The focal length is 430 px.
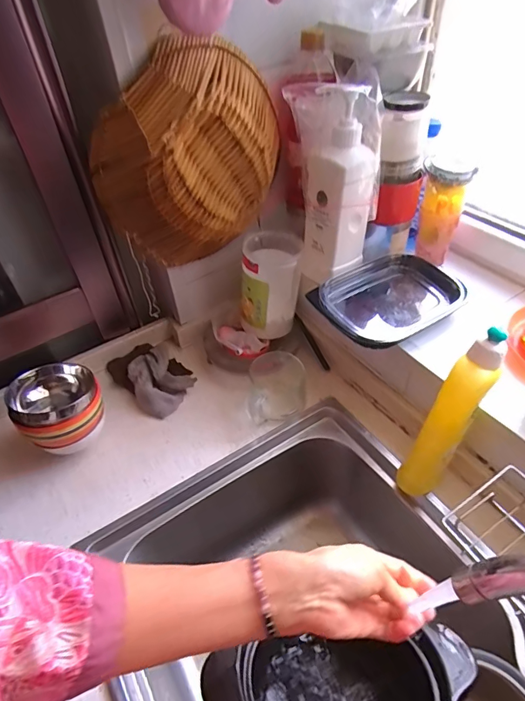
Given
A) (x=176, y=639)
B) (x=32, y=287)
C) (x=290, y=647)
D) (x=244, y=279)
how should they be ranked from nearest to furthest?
(x=176, y=639) < (x=290, y=647) < (x=244, y=279) < (x=32, y=287)

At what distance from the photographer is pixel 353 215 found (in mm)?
650

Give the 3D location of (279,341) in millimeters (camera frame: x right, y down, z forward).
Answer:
(31, -16, 774)

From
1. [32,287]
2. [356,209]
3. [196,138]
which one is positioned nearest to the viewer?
[196,138]

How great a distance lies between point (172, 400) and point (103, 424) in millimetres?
116

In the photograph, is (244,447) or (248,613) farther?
(244,447)

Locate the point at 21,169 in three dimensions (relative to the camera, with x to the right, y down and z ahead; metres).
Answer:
(-0.390, -0.293, 0.696)

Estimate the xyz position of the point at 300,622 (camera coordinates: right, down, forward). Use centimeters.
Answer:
(2.8, 19.8, 31.2)

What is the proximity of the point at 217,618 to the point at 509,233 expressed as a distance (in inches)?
27.78

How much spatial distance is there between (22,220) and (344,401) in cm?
68.1

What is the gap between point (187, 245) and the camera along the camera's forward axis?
717 millimetres

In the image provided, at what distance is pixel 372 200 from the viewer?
63.7 cm

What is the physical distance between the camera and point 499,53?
2.371 feet

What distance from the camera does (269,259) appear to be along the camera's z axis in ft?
2.309

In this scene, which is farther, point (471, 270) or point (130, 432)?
point (471, 270)

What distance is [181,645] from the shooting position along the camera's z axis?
0.307 m

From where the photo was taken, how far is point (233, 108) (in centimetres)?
58.9

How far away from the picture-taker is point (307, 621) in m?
0.312

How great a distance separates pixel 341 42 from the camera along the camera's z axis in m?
0.668

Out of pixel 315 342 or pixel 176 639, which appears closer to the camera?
pixel 176 639

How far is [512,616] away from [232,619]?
388 mm

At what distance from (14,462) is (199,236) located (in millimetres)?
467

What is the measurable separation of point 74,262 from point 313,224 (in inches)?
20.94
